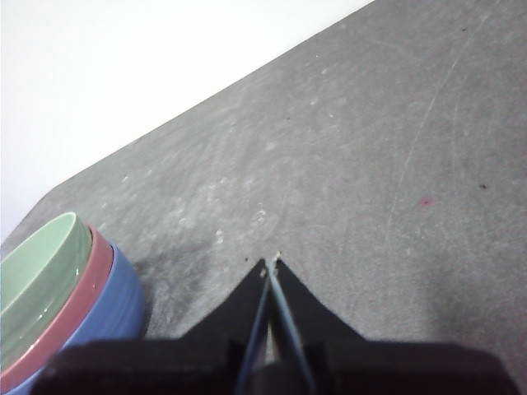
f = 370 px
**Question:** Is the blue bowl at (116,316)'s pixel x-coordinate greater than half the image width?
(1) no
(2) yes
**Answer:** 1

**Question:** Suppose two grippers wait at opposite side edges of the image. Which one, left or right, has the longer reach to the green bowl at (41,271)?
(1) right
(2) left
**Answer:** 1

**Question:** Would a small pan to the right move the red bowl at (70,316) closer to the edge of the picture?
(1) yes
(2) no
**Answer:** 1

